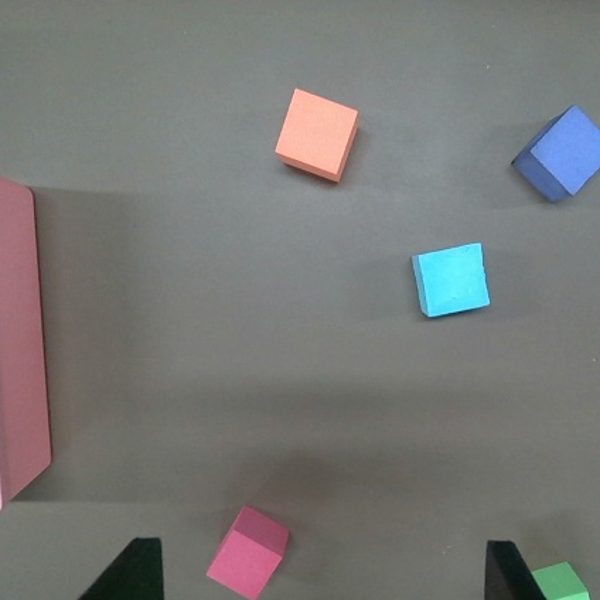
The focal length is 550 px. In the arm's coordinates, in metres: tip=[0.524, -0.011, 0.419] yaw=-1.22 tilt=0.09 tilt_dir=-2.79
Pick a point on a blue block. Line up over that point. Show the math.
Blue block: at (449, 275)
Spot straight below the gripper: (351, 333)
Gap right in the image ≈ 0.095 m
Gap up in the image ≈ 0.063 m
Image right, in the arm's axes = (cos(yaw), sin(yaw)) = (cos(-1.22), sin(-1.22)) = (0.344, -0.939)
Image up, in the arm's axes = (-sin(yaw), cos(yaw)) = (0.939, 0.344)
Move = gap right × image right + gap up × image up = 0.095 × (0.344, -0.939) + 0.063 × (0.939, 0.344) = (0.092, -0.068) m
Target = tip + move = (0.524, -0.011) + (0.092, -0.068) = (0.616, -0.079) m
Length of the move = √(0.092² + (-0.068)²) = 0.114 m
Lined up before moving (within 0.02 m)? 0.114 ≥ 0.02, so no
